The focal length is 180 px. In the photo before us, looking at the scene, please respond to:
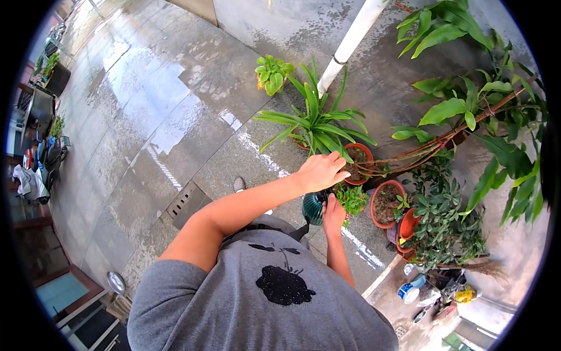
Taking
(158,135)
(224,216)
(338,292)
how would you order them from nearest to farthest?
(338,292) < (224,216) < (158,135)

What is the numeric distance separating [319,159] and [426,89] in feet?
2.178

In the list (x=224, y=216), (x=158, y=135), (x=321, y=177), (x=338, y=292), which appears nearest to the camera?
(x=338, y=292)

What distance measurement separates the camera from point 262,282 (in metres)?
0.217

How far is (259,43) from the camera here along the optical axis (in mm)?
1306

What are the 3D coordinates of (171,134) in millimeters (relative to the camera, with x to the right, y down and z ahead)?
(-977, -279, 1377)

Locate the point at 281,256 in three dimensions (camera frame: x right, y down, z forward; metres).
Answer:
(0.000, 0.158, 0.288)

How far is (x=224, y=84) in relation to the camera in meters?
1.434

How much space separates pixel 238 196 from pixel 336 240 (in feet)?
0.954

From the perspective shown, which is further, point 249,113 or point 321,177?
point 249,113

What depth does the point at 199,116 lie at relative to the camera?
4.605ft

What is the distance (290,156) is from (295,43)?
88.6 centimetres

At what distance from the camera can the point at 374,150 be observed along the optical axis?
1314 mm

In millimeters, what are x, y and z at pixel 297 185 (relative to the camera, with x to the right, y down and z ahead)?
(37, 44, 395)

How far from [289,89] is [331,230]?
1.301 m

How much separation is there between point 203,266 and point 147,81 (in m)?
2.059

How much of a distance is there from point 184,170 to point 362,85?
1.469m

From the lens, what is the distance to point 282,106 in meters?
1.460

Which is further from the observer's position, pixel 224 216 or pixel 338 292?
pixel 224 216

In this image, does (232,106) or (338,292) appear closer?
(338,292)

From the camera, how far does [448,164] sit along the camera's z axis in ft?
2.228

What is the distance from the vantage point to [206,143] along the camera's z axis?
139.1cm

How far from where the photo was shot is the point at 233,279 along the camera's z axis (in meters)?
0.209
